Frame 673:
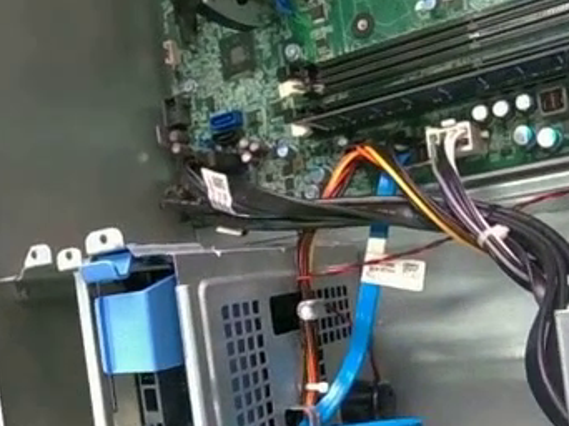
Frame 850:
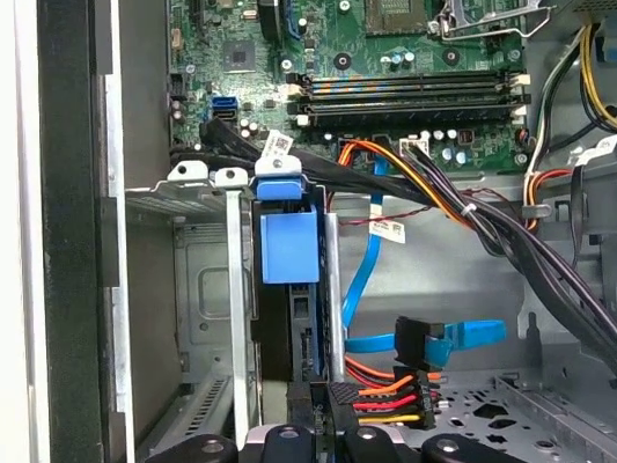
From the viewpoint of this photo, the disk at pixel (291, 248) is one hundred seventy-three millimetres away.
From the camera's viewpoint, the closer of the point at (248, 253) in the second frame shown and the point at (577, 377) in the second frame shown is the point at (248, 253) in the second frame shown.
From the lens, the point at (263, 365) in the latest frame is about one hundred seventy-seven millimetres away.
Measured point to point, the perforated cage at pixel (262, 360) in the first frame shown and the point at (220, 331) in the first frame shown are twenty-eight millimetres apart.
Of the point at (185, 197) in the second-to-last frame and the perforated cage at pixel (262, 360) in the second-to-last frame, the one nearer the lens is the perforated cage at pixel (262, 360) in the second-to-last frame.
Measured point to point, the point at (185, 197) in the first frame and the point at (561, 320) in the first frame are two hundred sixteen millimetres apart.
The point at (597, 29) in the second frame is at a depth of three hundred fifteen millimetres.
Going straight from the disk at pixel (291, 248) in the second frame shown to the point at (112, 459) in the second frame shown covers ninety-eight millimetres.
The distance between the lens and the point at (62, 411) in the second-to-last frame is two hundred seventy-one millimetres.
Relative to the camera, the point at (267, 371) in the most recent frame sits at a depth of one hundred seventy-seven millimetres.
